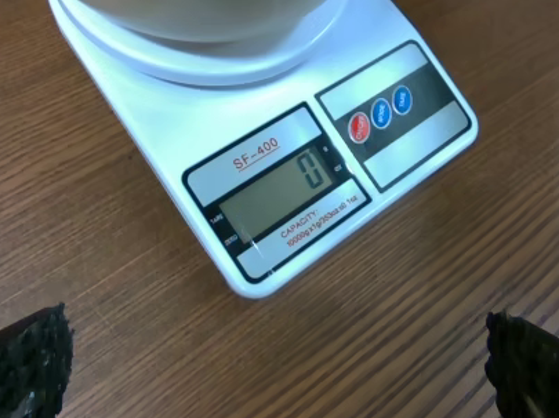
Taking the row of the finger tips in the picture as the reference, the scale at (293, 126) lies above it.
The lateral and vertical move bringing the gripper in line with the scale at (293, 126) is 2 millimetres right and 3 millimetres up.
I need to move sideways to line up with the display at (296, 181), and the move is 4 millimetres right.
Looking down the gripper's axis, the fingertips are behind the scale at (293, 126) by 124 millimetres.
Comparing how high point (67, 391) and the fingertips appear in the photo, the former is lower.
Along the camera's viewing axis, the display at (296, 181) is 200 millimetres out.
